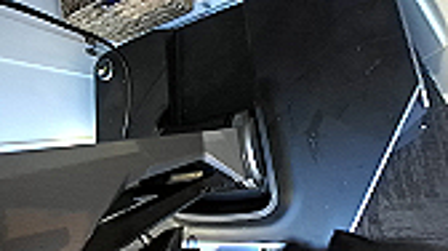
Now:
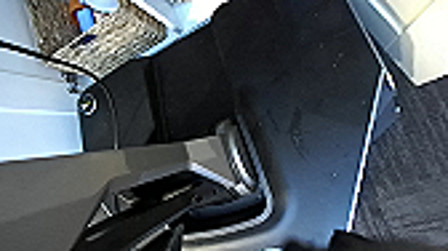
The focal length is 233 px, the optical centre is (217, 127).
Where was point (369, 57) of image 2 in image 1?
[408, 70]
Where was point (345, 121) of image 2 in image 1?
[367, 132]
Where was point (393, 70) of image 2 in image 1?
[424, 82]
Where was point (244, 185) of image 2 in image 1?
[252, 180]
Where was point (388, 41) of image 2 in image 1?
[428, 51]
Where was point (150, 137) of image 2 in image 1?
[163, 114]
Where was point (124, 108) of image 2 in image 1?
[140, 79]
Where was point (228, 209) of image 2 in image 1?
[230, 197]
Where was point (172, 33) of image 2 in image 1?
[198, 6]
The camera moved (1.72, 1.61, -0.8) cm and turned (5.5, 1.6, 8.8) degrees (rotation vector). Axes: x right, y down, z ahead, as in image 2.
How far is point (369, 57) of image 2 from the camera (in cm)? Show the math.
Same point in image 1: (408, 70)
Lens distortion: small
Without the rotation = (408, 70) rotated by (-5.5, -1.6, -8.8) degrees = (384, 68)
Shift in x = 384 - 369 = 15 px
Pixels from centre = 384 - 217 = 167 px
Depth = (focal length * move right - pixels from centre * move ahead) / shift = (233 * 1.72 - 167 * (-0.8)) / 15 = (400.76 - (-133.6)) / 15 = 534.36 / 15 = 35.6 cm
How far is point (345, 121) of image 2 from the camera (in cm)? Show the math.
Same point in image 1: (367, 132)
Lens distortion: small
Without the rotation = (367, 132) rotated by (-5.5, -1.6, -8.8) degrees = (359, 132)
Shift in x = 359 - 345 = 14 px
Pixels from centre = 359 - 217 = 142 px
Depth = (focal length * move right - pixels from centre * move ahead) / shift = (233 * 1.72 - 142 * (-0.8)) / 14 = (400.76 - (-113.6)) / 14 = 514.36 / 14 = 36.7 cm
